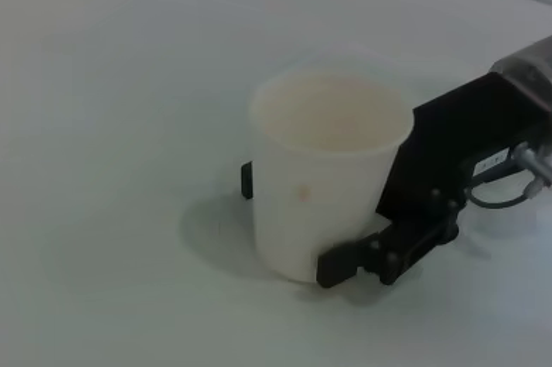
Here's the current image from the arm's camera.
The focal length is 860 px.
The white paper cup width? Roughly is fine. Maybe 62 mm.
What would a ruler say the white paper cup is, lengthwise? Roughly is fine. Somewhere around 98 mm.
